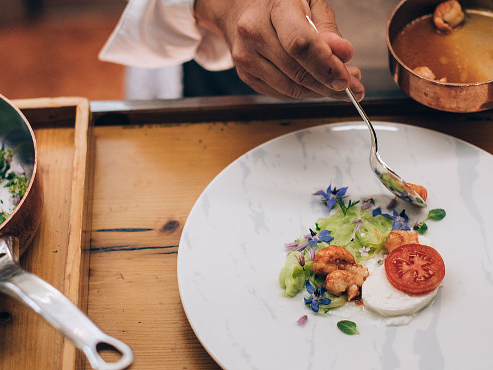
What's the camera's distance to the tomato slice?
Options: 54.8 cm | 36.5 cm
54.8 cm
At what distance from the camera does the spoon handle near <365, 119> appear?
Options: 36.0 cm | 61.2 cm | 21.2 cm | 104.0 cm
61.2 cm
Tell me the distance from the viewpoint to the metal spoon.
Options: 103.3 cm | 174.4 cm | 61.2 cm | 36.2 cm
61.2 cm
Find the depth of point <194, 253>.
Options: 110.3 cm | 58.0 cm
58.0 cm
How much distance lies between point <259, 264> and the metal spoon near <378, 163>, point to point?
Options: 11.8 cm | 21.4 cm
11.8 cm
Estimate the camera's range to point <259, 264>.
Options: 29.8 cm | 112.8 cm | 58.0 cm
58.0 cm
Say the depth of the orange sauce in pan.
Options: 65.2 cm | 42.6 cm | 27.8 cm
65.2 cm
